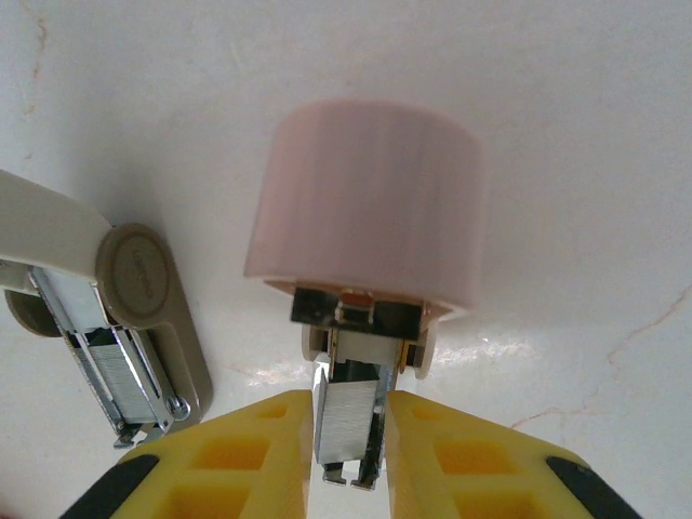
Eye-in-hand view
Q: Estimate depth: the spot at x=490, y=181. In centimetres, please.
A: I'd say 9.6 centimetres.
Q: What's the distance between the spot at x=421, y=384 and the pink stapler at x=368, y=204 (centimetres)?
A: Estimated: 6.6 centimetres.
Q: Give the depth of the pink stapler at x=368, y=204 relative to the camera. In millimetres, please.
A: Roughly 69 millimetres.
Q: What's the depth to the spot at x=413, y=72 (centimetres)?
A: Around 9.1 centimetres.
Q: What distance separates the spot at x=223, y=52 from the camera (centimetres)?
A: Approximately 9.5 centimetres.
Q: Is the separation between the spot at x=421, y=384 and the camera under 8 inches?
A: yes
